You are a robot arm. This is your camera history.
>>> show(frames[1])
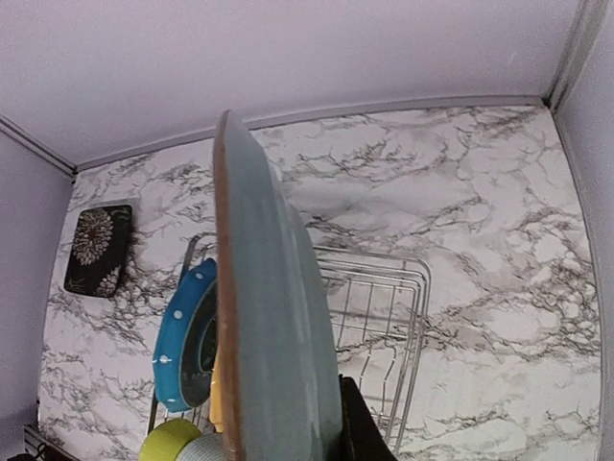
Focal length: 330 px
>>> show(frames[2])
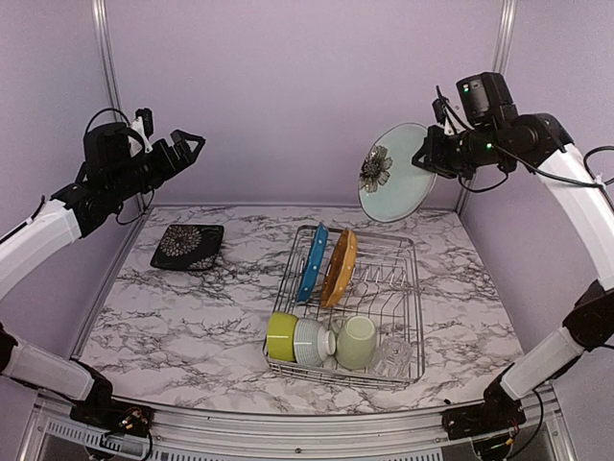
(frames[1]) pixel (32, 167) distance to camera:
68 centimetres
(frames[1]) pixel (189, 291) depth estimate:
32 centimetres
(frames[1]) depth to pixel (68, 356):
57 centimetres
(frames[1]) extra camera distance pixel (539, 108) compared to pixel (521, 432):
14 centimetres
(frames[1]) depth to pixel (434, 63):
46 centimetres
